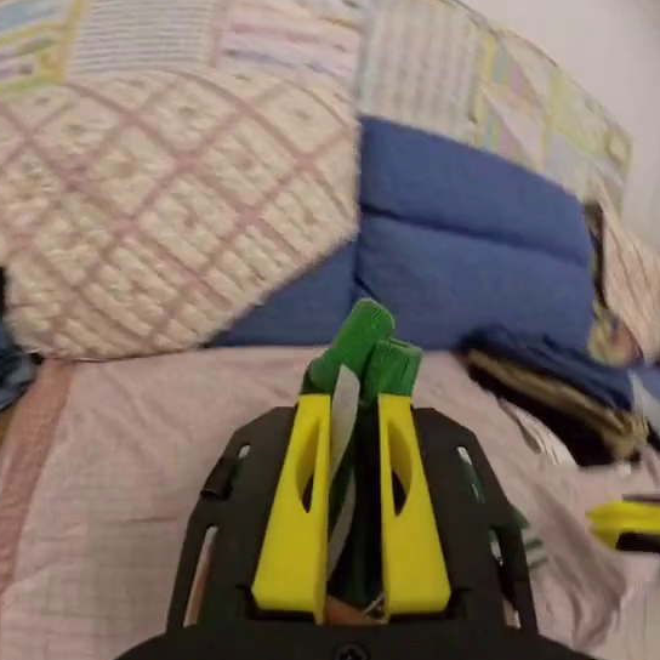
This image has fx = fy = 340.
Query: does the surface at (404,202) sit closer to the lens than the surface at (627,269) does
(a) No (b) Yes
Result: (b)
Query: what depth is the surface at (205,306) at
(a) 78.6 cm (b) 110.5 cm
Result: (a)
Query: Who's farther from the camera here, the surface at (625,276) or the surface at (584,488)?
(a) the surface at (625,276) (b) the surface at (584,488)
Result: (a)
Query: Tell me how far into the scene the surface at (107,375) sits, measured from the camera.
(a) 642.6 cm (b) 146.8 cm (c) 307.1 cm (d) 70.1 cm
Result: (d)
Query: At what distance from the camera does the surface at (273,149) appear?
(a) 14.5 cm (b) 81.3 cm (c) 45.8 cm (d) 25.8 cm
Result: (b)
